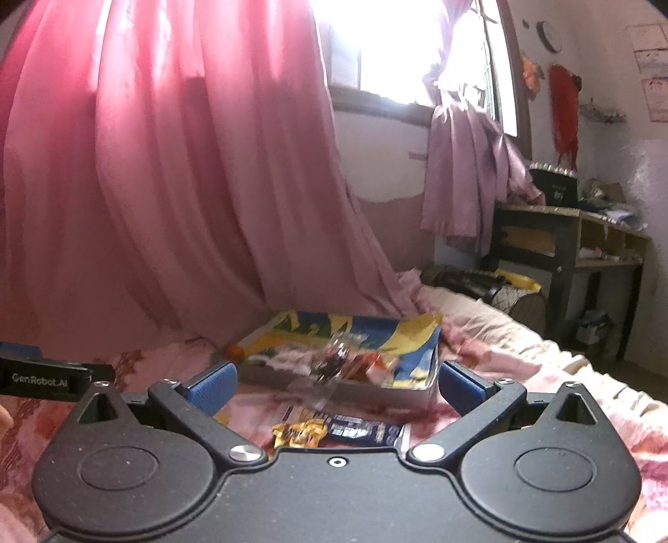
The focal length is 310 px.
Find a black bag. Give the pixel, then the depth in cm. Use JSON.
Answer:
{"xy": [472, 280], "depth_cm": 74.2}

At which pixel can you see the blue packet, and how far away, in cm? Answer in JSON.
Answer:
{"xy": [355, 432], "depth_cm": 35.2}

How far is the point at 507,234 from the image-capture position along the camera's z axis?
36.20 inches

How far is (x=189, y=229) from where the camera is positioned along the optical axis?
60.8 centimetres

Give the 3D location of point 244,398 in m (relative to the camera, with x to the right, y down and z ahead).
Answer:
(-0.132, 0.155, 0.406)

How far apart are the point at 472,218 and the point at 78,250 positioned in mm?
1018

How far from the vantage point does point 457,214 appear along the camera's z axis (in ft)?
2.73

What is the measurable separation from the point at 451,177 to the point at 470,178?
58 millimetres

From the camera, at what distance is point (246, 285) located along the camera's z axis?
0.70 meters

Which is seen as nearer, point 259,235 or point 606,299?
point 259,235

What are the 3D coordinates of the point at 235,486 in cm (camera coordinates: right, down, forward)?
(-1.8, 3.6, 4.5)

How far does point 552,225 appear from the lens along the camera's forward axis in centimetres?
71.4

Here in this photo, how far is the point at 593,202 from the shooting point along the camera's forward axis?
1.15 m

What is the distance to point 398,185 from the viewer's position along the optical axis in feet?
2.81

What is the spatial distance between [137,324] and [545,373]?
2.531ft

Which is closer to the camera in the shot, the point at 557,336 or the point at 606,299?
the point at 557,336

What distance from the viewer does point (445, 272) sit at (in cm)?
84.0

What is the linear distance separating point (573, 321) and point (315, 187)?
1.59m

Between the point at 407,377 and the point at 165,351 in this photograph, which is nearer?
the point at 407,377

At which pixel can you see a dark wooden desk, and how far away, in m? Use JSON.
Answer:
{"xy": [572, 251], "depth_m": 0.668}
